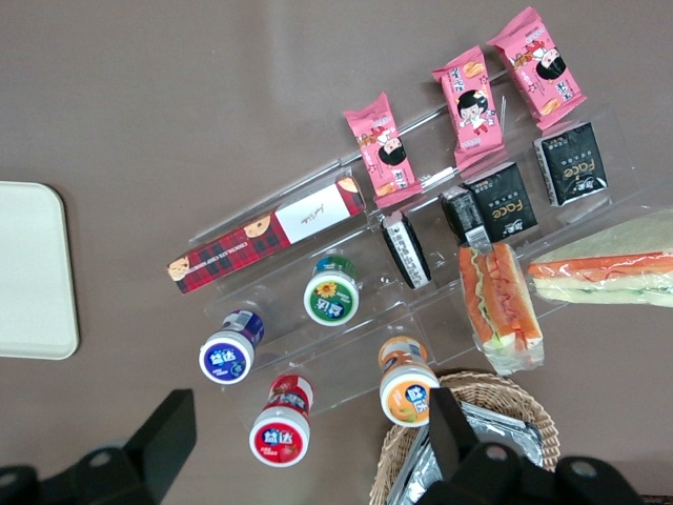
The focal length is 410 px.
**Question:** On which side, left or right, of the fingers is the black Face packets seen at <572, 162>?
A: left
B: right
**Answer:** B: right

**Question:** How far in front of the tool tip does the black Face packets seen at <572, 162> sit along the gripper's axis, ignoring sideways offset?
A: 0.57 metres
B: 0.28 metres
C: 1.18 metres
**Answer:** B: 0.28 metres

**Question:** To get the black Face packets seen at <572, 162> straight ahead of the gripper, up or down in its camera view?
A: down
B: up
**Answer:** B: up

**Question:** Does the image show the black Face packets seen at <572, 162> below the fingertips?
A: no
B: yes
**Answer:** A: no

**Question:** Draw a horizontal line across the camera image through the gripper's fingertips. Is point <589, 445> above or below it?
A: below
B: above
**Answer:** A: below

